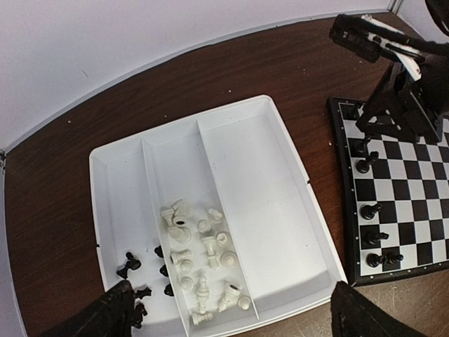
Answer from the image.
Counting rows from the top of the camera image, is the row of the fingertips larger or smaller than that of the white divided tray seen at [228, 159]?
larger

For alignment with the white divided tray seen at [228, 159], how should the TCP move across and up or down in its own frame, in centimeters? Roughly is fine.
left: 1 centimeter and down: 3 centimeters

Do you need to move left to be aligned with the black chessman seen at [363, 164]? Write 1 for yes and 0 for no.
0

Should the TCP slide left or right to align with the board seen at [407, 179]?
right

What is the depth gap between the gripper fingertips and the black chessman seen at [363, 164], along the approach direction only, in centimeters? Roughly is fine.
20 centimeters

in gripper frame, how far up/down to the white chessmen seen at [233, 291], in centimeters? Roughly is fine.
down: 13 centimeters

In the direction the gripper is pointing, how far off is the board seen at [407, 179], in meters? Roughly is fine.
0.19 meters

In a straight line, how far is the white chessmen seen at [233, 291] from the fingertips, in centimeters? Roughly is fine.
17 centimeters

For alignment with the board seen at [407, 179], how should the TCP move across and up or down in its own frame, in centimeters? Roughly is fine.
right: 26 centimeters, then down: 4 centimeters

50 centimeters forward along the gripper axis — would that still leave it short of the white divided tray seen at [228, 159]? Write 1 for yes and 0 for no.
0

